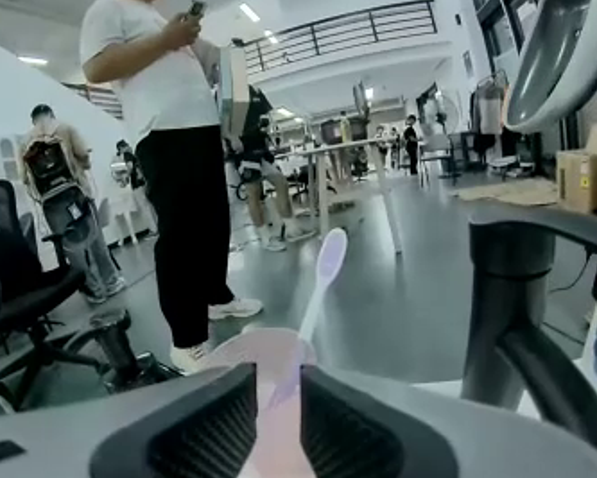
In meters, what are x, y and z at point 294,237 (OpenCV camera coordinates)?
(-0.031, -0.017, 2.461)

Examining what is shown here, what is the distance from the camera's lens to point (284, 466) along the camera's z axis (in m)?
0.162

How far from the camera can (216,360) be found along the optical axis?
0.591 ft

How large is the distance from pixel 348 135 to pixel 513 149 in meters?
3.599

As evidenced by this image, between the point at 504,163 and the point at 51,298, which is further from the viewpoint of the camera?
the point at 504,163

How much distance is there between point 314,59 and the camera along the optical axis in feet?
16.129

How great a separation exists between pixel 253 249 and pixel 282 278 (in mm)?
787

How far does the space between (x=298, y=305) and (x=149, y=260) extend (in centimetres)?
216.3

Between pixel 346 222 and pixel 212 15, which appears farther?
pixel 212 15

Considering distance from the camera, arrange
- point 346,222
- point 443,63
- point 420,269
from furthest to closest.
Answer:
point 443,63
point 346,222
point 420,269

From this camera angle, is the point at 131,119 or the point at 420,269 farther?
the point at 420,269

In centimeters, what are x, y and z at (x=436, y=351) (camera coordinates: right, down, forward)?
(49.0, 39.8, 86.7)

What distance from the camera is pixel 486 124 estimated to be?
3.414 m

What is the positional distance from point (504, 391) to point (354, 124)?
176.1 centimetres

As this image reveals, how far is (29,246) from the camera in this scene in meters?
1.058

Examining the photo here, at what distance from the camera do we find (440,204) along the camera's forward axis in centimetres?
265.2

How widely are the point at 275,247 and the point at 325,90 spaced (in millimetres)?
4814

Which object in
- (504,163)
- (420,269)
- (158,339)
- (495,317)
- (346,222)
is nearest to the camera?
(495,317)

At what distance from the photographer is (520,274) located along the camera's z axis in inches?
4.24

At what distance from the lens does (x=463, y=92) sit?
13.794 ft

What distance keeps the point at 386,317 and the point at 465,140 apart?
14.769 feet

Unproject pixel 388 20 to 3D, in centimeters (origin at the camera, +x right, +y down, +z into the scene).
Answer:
(188.2, -440.6, 444.8)

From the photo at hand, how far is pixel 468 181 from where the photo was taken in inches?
139.18
